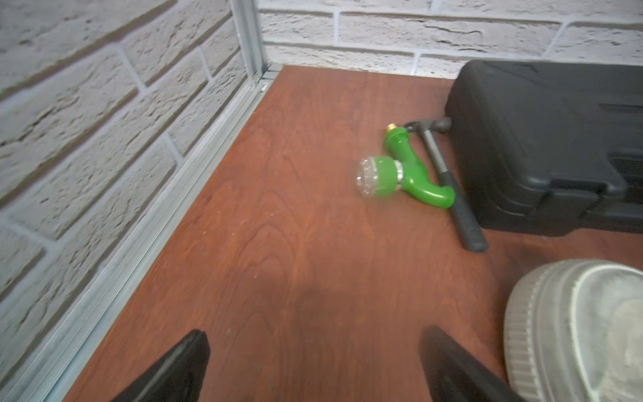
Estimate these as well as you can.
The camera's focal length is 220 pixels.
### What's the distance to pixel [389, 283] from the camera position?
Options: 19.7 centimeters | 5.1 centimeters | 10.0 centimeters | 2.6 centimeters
19.7 centimeters

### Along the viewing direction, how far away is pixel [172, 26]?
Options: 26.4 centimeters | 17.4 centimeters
26.4 centimeters

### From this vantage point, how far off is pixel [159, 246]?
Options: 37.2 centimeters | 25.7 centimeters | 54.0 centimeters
25.7 centimeters

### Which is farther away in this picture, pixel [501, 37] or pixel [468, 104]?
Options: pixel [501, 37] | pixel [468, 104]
pixel [501, 37]

